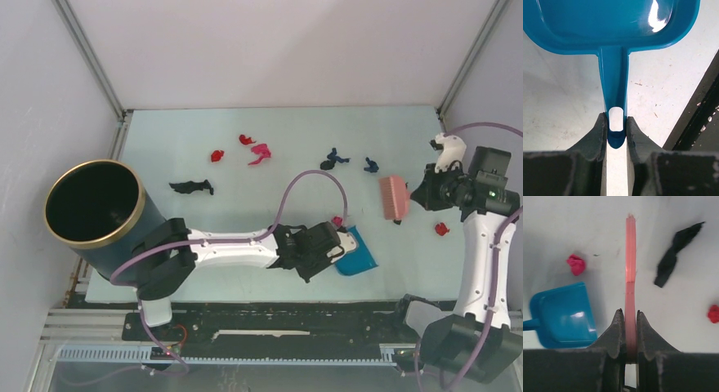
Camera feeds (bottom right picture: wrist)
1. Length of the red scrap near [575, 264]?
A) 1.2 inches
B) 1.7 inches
B) 1.7 inches
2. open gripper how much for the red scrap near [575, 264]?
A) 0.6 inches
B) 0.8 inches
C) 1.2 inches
C) 1.2 inches
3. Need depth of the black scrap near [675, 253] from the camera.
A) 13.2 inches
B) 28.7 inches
A) 13.2 inches
